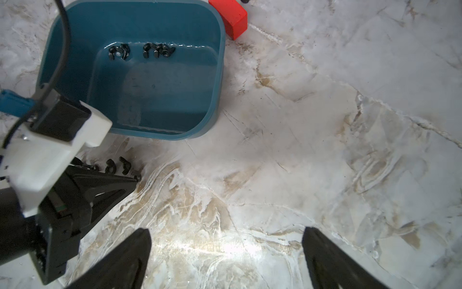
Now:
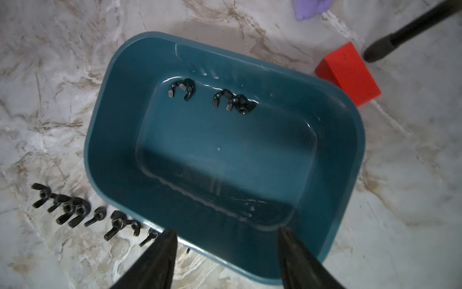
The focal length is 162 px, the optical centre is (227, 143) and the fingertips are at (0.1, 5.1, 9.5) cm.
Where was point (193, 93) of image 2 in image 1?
[129, 52]
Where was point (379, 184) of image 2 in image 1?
[269, 79]
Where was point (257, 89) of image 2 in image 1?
[169, 33]
